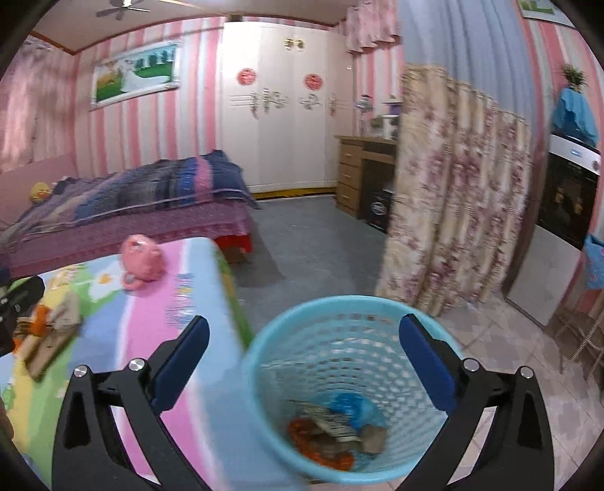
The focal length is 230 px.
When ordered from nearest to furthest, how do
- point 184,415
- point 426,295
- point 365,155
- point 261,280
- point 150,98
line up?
point 184,415 < point 426,295 < point 261,280 < point 365,155 < point 150,98

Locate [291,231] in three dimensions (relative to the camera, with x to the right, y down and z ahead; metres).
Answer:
(-0.082, -0.129, 1.785)

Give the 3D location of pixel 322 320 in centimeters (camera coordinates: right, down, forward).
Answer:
(2.8, 10.1, 31.6)

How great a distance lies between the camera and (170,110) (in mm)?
2177

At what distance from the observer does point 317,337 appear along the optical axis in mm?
321

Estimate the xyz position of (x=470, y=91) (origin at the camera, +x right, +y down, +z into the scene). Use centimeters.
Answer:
(52.2, -48.5, 45.3)

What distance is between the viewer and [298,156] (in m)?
2.494

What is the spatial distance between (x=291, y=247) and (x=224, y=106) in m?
1.659

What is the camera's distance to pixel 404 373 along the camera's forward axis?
0.980ft

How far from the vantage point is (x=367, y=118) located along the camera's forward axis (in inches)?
82.74

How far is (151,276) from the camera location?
35.0cm

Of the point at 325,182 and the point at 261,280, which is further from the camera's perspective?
the point at 325,182

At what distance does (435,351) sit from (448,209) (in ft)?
2.341

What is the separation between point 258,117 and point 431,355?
100.80 inches

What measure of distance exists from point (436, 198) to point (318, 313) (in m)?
0.490

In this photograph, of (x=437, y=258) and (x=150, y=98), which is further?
(x=150, y=98)

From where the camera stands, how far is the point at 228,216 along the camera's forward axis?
1.098 m

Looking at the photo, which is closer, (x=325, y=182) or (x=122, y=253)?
(x=122, y=253)

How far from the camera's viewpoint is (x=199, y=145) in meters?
2.547

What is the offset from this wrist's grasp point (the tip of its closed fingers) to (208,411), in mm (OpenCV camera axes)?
(-95, 126, 46)

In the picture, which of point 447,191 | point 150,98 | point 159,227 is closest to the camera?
point 447,191

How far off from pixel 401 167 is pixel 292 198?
2.100m

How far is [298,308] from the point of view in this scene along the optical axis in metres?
0.297

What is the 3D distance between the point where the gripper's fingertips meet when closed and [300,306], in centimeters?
17.5

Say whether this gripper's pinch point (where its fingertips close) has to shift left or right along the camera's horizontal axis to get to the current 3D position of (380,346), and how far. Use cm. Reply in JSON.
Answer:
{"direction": "right", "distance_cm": 12.1}

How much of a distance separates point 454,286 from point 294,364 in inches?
32.06

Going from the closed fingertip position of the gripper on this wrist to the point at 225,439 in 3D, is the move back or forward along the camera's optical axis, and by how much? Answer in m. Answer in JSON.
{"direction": "forward", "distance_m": 0.021}
